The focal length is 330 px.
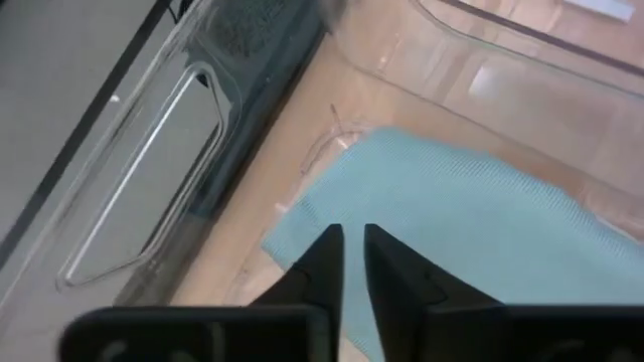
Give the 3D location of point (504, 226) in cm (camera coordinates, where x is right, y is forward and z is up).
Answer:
(7.1, 12.7, -1.7)

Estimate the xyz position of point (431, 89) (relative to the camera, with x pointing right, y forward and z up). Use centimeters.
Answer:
(5.7, 17.4, 5.1)

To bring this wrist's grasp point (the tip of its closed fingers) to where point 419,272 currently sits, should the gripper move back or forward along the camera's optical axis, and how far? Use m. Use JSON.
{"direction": "back", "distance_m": 0.039}

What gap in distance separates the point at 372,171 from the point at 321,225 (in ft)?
0.105

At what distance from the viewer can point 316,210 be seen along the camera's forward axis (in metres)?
0.141

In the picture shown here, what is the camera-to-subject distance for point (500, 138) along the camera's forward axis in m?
0.162

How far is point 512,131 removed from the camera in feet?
0.531

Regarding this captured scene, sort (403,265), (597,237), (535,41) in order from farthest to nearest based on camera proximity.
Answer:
(535,41)
(597,237)
(403,265)

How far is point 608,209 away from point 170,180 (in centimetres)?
21.4

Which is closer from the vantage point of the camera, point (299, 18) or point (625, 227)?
point (625, 227)

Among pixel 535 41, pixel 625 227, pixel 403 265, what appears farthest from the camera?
pixel 535 41

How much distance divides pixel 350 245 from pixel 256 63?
0.372 ft

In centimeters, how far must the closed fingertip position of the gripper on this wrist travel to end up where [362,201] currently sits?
3.1

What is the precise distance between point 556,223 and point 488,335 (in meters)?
0.108

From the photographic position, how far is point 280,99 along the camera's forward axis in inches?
7.35

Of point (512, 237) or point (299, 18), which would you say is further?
point (299, 18)

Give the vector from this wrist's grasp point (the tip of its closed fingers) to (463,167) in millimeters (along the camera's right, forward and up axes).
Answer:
(46, 22, 26)

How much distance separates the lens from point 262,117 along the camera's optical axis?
0.183m

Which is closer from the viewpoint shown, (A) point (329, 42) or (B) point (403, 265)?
(B) point (403, 265)

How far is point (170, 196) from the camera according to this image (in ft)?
0.566

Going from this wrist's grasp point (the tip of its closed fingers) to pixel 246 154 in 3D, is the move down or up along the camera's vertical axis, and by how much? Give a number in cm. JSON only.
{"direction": "up", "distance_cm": 3.6}

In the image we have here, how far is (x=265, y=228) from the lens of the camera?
17.8cm

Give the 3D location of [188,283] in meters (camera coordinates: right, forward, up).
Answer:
(-0.075, 0.180, -0.055)

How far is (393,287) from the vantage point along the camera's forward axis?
0.242ft

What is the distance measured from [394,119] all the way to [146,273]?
154 mm

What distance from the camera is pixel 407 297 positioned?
0.066 m

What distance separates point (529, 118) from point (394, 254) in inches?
5.04
